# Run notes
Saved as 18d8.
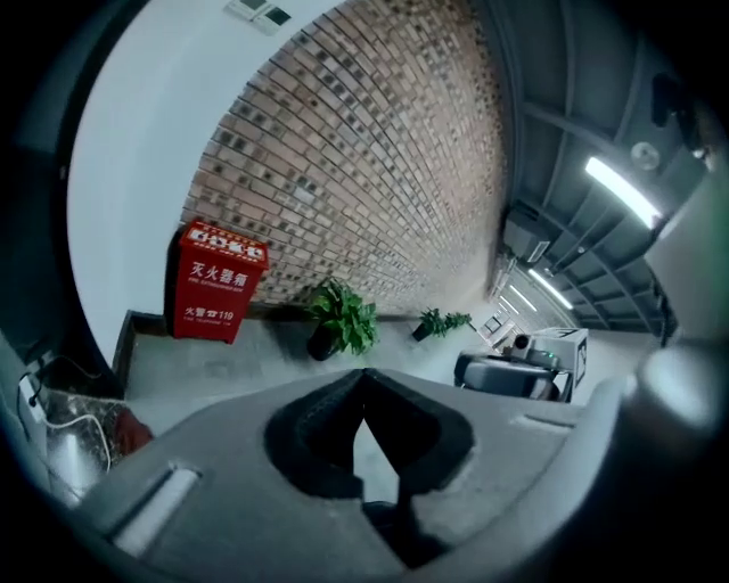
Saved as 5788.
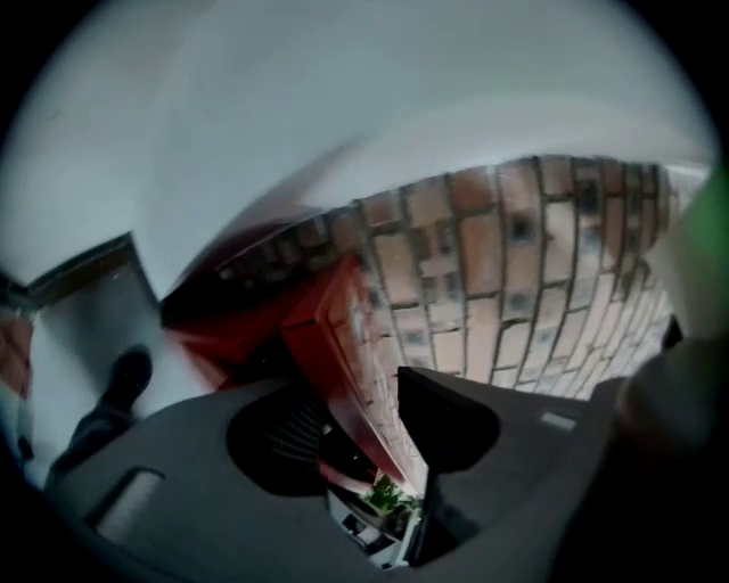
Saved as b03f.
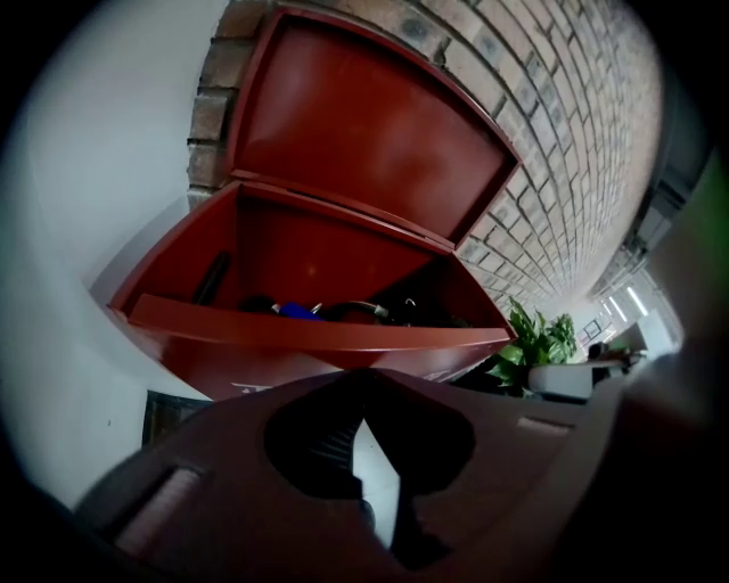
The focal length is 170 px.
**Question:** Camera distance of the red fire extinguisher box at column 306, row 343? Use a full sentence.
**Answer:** The depth at the red fire extinguisher box at column 306, row 343 is 0.07 m.

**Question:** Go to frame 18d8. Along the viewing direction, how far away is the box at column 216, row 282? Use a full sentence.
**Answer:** The box at column 216, row 282 is at a depth of 0.60 m.

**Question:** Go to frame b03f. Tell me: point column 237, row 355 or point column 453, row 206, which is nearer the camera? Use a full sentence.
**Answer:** From the camera's viewpoint, the closer of point column 237, row 355 and point column 453, row 206 is point column 237, row 355.

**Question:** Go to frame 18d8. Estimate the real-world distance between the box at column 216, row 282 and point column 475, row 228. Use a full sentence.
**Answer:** The vector from the box at column 216, row 282 to point column 475, row 228 has a length of 2.78 m.

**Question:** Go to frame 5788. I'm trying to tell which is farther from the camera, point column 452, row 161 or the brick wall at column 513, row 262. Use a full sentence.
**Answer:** Of point column 452, row 161 and the brick wall at column 513, row 262, the more distant from the viewpoint is the brick wall at column 513, row 262.

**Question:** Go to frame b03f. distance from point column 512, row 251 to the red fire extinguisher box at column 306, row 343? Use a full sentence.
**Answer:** The straight-line distance between point column 512, row 251 and the red fire extinguisher box at column 306, row 343 is 0.59 m.

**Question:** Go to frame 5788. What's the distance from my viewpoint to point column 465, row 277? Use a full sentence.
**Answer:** Measured from the camera, point column 465, row 277 is 0.23 m away.

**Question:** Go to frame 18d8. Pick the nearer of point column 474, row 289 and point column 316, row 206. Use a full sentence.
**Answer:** Of point column 474, row 289 and point column 316, row 206, the one in front from the camera's view is point column 316, row 206.

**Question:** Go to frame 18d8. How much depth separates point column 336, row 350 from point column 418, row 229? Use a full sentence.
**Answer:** From the viewpoint, point column 418, row 229 is farther than point column 336, row 350 by approximately 0.29 m.

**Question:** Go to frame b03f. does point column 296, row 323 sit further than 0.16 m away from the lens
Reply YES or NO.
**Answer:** NO.

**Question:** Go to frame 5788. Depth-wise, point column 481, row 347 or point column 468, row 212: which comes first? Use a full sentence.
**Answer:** Between point column 481, row 347 and point column 468, row 212, the one that comes first in depth is point column 468, row 212.

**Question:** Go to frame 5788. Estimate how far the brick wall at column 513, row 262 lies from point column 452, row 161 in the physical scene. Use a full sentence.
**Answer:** The distance of point column 452, row 161 from the brick wall at column 513, row 262 is about 0.16 m.

